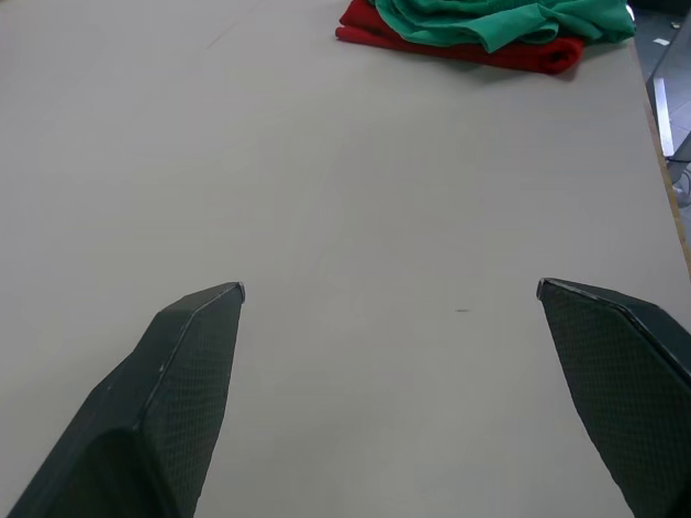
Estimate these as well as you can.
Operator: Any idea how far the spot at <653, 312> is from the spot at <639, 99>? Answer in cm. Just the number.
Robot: 37.6
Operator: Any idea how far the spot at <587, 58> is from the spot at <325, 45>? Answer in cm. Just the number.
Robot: 24.9
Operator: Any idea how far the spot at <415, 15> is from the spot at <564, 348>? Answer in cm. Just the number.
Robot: 37.4
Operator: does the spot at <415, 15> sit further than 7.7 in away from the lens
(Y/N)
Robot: Y.
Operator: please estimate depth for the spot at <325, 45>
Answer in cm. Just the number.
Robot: 42.3
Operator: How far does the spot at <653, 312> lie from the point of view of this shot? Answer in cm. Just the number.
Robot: 7.2
